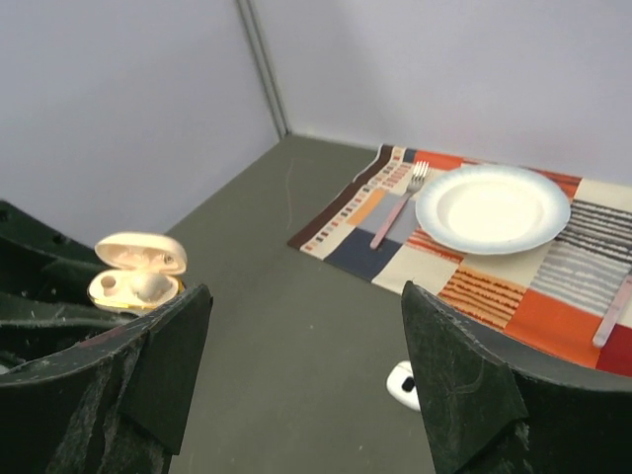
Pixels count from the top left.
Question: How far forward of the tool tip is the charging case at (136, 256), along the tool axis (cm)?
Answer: Around 5.0 cm forward.

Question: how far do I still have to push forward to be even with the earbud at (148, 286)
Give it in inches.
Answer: Approx. 1.2 in.

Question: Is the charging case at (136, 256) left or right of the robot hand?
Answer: It's left for the charging case at (136, 256).

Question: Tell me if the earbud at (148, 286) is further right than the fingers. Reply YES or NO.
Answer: NO

